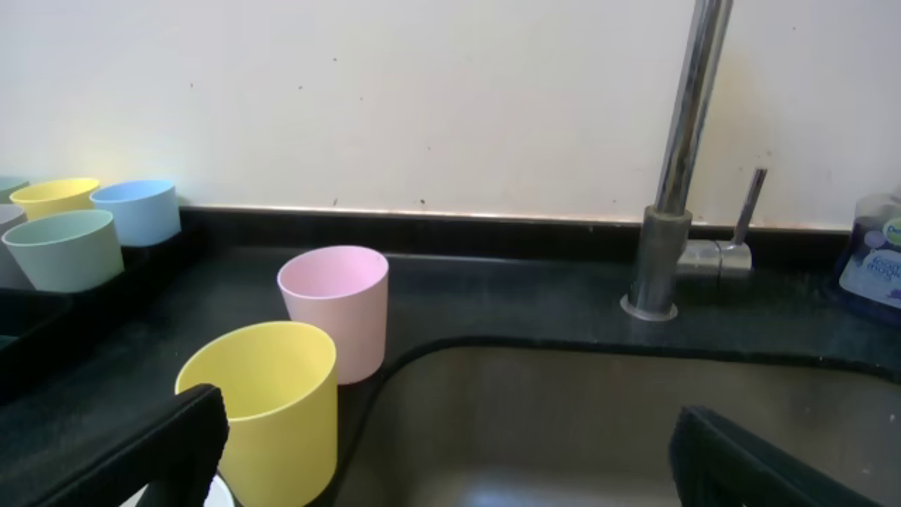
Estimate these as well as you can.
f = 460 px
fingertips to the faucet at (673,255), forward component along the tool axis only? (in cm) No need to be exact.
26 cm
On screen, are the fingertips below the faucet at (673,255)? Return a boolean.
True
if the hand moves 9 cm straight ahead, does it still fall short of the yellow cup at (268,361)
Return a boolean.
True
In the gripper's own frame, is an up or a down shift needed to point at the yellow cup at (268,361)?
Down
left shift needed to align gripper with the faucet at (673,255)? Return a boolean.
False
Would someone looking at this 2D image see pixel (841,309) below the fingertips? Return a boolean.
False
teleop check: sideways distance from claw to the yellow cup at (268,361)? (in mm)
106 mm left
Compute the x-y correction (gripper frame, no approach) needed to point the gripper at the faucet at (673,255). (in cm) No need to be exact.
18 cm right; 10 cm down
